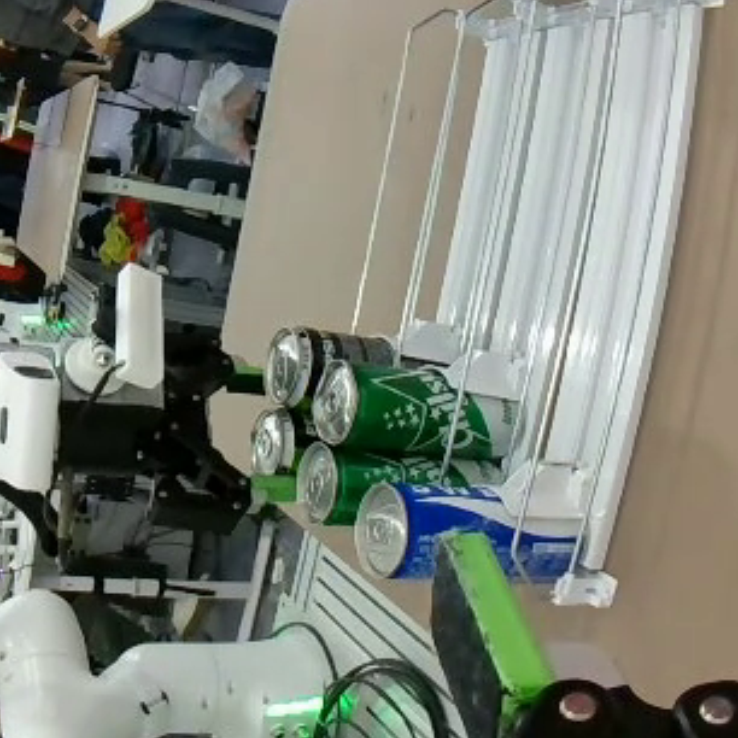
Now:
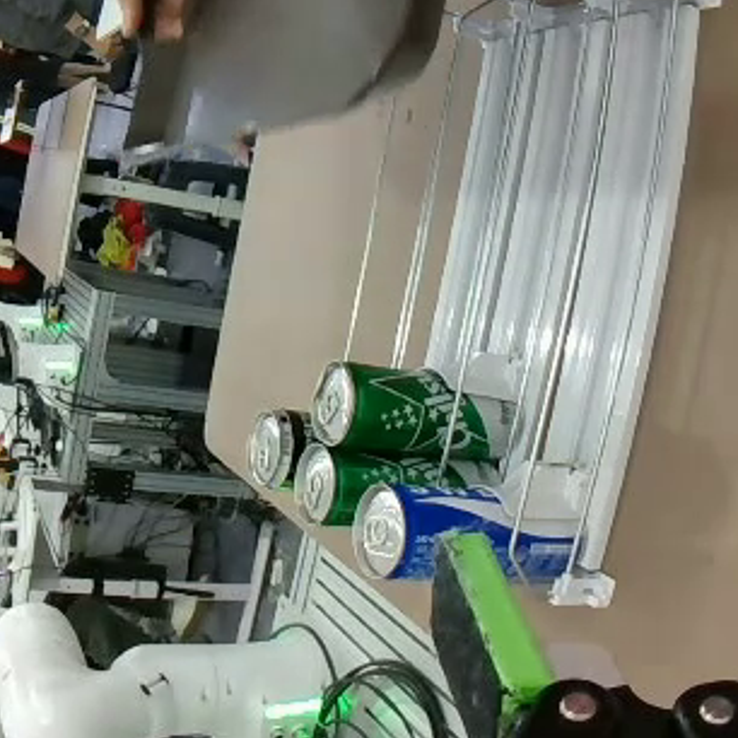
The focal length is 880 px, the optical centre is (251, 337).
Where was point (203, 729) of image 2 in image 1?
[204, 728]
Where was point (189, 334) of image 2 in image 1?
[190, 332]
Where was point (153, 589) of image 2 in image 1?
[153, 588]
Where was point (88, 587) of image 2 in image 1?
[88, 585]
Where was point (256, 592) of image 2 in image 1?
[257, 590]
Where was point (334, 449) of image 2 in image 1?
[336, 448]
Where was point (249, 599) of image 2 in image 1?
[250, 597]
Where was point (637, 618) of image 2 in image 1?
[639, 618]
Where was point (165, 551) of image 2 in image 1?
[166, 549]
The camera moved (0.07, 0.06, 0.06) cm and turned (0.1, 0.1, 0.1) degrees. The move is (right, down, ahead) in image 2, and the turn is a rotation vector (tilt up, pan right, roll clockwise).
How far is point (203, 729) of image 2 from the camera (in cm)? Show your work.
Same point in image 1: (204, 728)
Lens distortion: too large to triangulate
Depth: about 95.1 cm
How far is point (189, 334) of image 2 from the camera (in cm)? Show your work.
Same point in image 1: (190, 332)
Lens distortion: small
With the camera's turn undone = (190, 332) rotated by (-0.1, -0.1, -0.1) degrees = (188, 334)
Shift in x = 188 - 189 = -1 px, too small to triangulate
Depth: about 308.2 cm
